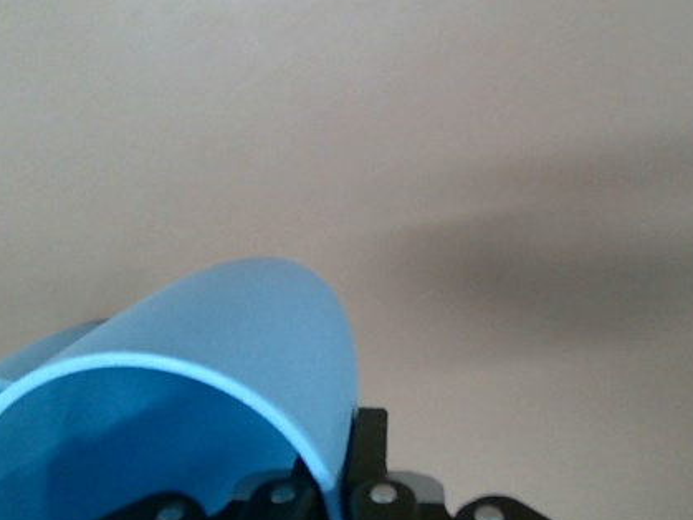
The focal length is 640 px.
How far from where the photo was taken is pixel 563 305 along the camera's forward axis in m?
0.392

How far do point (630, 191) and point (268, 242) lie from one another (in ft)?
0.729

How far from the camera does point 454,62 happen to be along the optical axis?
355 millimetres

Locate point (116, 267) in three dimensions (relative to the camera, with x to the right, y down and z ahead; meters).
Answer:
(-0.149, 0.004, 0.431)

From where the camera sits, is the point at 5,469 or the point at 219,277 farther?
the point at 219,277

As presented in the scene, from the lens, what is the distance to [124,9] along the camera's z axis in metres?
0.375

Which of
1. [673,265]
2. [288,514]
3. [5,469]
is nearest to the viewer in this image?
[288,514]

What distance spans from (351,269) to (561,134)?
15.1 centimetres

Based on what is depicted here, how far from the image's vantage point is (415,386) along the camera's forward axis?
1.396 feet

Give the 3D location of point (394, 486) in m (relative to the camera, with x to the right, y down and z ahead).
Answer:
(0.009, 0.042, 0.123)

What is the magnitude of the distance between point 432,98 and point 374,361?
17.3 centimetres

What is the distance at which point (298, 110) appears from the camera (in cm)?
37.8

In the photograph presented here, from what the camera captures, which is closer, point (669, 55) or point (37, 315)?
point (669, 55)

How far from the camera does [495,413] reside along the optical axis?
0.423 metres

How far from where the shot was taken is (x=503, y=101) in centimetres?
35.8

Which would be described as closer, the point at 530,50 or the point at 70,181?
the point at 530,50

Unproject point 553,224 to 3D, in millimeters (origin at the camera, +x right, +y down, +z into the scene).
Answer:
(125, -21, 377)

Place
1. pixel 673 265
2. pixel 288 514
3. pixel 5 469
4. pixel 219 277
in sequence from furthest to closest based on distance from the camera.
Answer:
pixel 673 265
pixel 219 277
pixel 5 469
pixel 288 514

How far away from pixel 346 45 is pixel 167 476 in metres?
0.261

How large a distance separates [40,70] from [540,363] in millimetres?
360

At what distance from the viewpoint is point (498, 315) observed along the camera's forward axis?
0.401 meters

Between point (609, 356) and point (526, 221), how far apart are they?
0.105 meters

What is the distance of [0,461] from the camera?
0.466 feet
